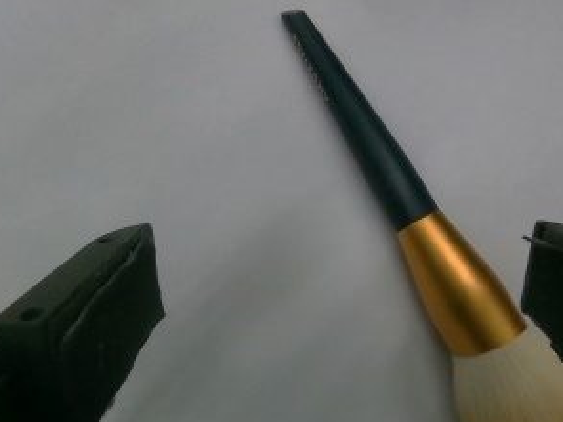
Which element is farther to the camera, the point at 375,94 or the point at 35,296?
the point at 375,94

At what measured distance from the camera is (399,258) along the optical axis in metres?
0.154

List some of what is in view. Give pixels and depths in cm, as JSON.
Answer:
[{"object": "large brush", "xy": [428, 243], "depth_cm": 13.6}]

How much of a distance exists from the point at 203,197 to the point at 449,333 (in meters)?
0.097

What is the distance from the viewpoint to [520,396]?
119 mm

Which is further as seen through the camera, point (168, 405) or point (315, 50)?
point (315, 50)

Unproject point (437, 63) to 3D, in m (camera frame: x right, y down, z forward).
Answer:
(0.066, -0.062, 0.171)

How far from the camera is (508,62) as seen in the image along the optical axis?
0.175m

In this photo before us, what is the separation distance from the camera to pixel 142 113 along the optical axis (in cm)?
15.7

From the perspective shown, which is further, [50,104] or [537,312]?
[50,104]

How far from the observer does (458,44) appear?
0.174m

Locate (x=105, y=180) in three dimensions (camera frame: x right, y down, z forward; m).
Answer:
(-0.063, -0.011, 0.151)

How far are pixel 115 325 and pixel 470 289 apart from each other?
105 mm

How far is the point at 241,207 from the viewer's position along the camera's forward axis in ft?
0.502

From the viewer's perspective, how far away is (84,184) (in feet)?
0.492

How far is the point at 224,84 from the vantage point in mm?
161

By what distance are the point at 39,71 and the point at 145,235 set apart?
10.7cm
